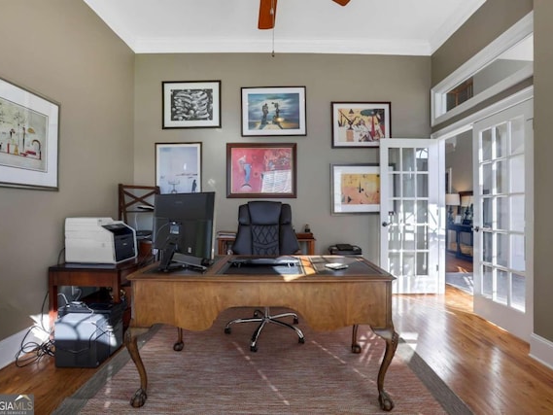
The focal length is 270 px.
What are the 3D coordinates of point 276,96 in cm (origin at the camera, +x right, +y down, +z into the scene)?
(0, -147, 363)

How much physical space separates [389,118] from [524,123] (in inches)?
61.2

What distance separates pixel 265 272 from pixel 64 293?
79.2 inches

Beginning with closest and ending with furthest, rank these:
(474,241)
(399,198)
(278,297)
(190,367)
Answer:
(278,297) < (190,367) < (474,241) < (399,198)

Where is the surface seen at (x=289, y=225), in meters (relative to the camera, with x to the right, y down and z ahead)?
(0.13, 0.18, 2.70)

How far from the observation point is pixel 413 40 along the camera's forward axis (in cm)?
354

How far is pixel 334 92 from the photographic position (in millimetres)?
3650

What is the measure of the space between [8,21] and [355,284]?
2.95 meters

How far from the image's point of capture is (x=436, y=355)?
209 cm

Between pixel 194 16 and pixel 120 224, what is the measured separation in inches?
96.5

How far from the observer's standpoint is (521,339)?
231 centimetres

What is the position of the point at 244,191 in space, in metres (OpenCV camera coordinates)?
(-0.42, -0.21, 3.64)

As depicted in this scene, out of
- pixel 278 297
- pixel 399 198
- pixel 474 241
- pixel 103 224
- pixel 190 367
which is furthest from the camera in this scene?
pixel 399 198

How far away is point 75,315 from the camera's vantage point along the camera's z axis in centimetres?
200

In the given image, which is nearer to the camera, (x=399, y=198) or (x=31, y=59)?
(x=31, y=59)

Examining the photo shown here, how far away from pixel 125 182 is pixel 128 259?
4.60 feet

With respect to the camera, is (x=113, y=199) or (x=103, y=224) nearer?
(x=103, y=224)

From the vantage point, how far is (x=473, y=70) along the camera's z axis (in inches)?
114

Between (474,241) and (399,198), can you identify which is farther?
(399,198)

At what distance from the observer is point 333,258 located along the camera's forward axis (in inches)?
82.4

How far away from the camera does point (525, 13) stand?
2.25m

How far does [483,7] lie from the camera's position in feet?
8.94

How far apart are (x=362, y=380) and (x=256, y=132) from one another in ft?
9.65
